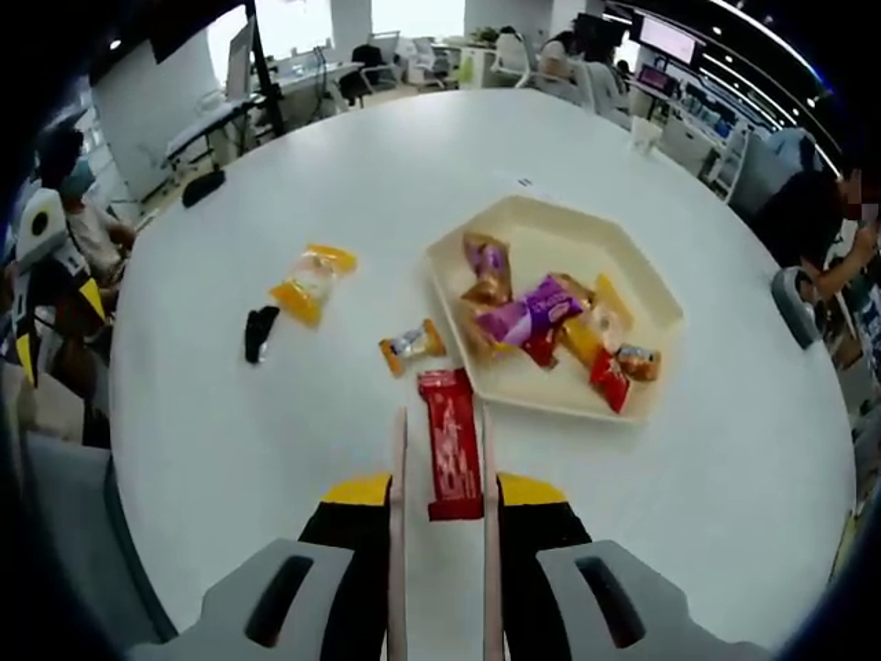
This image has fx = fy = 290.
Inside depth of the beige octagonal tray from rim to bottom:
2.6 cm
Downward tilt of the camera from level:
59°
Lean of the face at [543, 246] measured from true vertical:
87°
